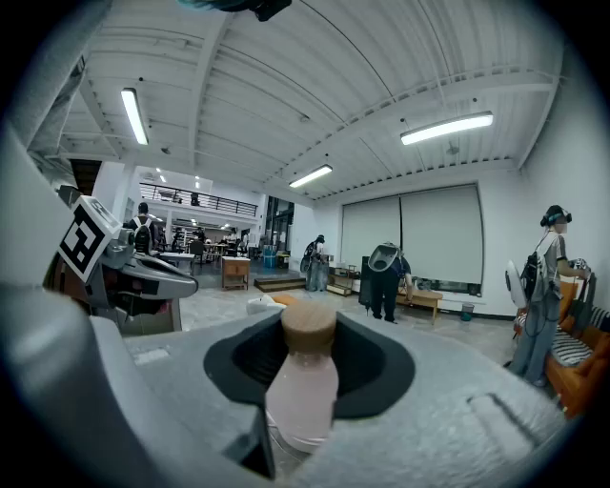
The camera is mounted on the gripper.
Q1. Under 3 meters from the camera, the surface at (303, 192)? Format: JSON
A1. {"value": false}

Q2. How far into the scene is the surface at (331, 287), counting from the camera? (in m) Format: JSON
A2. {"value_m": 3.772}

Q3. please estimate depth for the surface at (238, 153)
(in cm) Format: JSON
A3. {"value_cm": 247.3}

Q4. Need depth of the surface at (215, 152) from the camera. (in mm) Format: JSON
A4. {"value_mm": 2326}

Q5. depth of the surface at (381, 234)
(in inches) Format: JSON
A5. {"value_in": 134.6}

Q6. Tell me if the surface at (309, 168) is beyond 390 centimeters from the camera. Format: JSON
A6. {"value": false}

